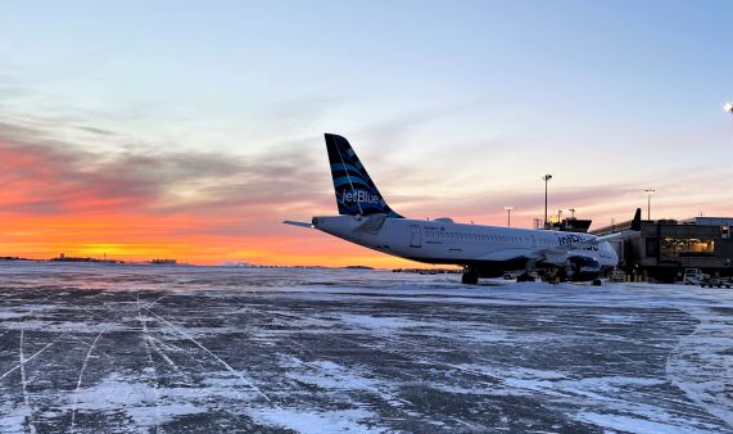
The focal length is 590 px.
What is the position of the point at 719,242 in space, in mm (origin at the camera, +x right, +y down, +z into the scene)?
(40041, 2856, 66736)

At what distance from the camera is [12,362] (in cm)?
922

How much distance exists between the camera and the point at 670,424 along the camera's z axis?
6193mm

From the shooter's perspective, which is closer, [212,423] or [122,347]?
[212,423]

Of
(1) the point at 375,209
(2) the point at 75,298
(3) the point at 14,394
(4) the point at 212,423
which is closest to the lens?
(4) the point at 212,423

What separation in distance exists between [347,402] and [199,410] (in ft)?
5.46

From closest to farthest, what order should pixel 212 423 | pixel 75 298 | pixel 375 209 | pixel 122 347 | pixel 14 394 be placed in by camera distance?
pixel 212 423, pixel 14 394, pixel 122 347, pixel 75 298, pixel 375 209

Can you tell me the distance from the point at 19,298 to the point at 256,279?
29.7 metres

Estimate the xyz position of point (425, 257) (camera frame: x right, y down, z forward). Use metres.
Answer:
(3.82, 2.62, 38.17)

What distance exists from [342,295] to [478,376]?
19.6 meters

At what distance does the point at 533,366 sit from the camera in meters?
9.60

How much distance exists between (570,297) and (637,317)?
1133 cm

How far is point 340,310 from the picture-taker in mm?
19608

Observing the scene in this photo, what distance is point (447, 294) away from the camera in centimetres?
3038

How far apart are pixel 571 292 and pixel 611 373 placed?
27984 mm

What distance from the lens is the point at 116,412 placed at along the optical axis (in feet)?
20.6

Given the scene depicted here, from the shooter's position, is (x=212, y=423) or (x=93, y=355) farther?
(x=93, y=355)

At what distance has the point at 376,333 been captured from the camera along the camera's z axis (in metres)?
13.6

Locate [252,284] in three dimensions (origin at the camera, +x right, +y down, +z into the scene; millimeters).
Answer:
(-7591, 4491, 39338)

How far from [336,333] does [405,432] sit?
305 inches

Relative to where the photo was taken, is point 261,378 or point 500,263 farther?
point 500,263

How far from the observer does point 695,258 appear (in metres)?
66.1

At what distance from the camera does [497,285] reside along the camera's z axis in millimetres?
43108
